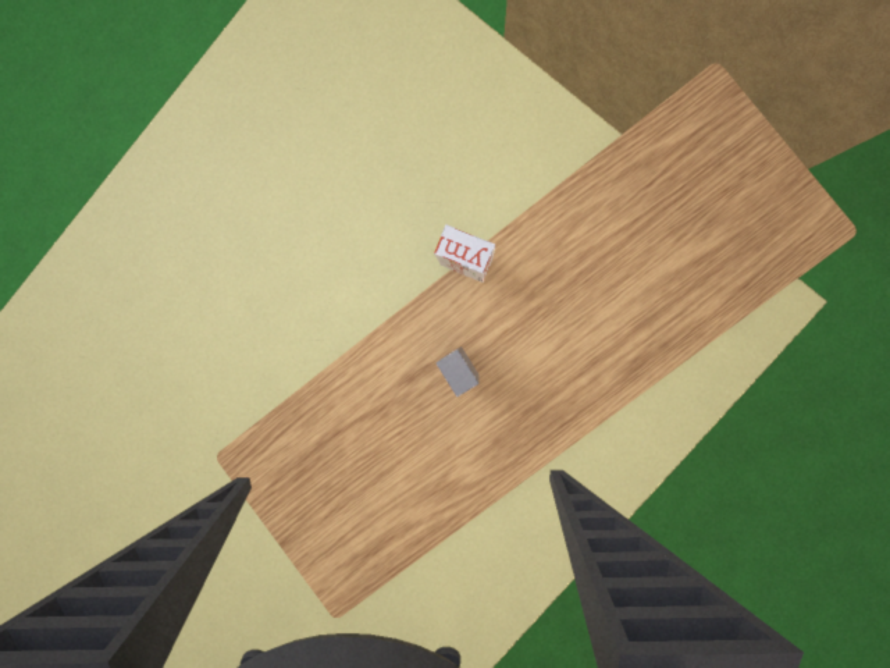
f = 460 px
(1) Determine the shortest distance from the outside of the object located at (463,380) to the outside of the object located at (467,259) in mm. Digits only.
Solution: 64
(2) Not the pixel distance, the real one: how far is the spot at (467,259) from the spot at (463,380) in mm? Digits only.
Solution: 97
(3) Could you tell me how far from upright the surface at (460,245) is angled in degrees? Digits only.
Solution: 90
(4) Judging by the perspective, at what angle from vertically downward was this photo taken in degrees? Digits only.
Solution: 4
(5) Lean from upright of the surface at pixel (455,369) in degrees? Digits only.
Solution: 90
